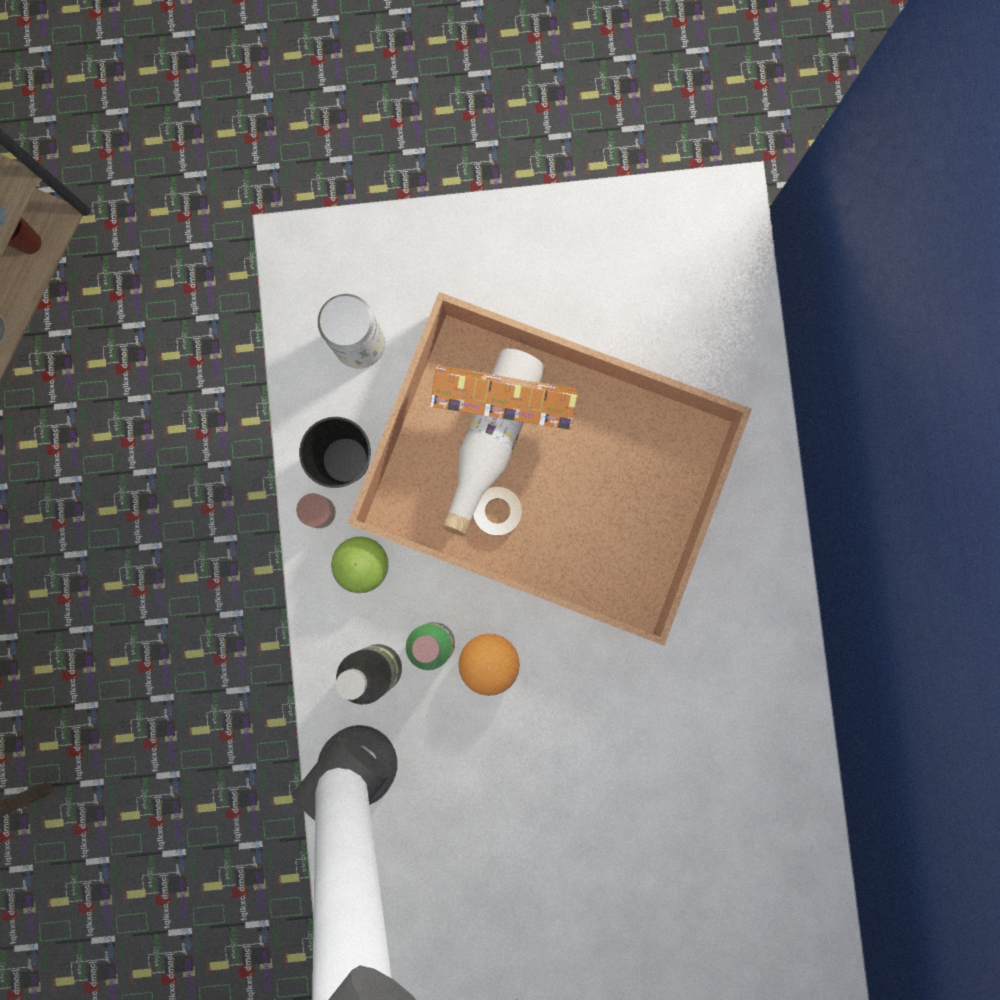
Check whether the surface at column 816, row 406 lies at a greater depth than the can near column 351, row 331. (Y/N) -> Y.
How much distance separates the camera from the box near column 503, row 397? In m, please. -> 1.27
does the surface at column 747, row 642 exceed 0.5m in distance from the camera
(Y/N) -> Y.
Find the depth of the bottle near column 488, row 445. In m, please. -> 1.29
